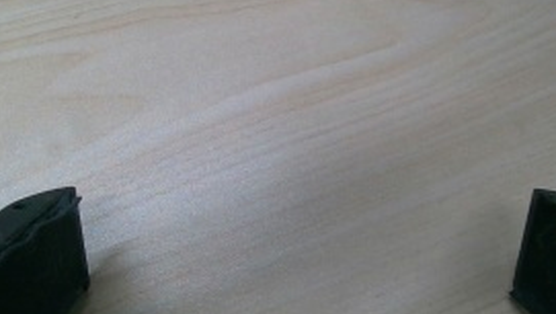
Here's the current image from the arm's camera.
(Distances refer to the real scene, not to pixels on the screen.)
How far does point (333, 136) sit from point (60, 183)?
70 millimetres.
Give the 3D distance separating point (134, 312) and point (444, 13).
121 millimetres.
Tell me how far into the scene point (60, 183) sits, measured from the camera.
109 millimetres.
Range to point (269, 267)?
101 millimetres.
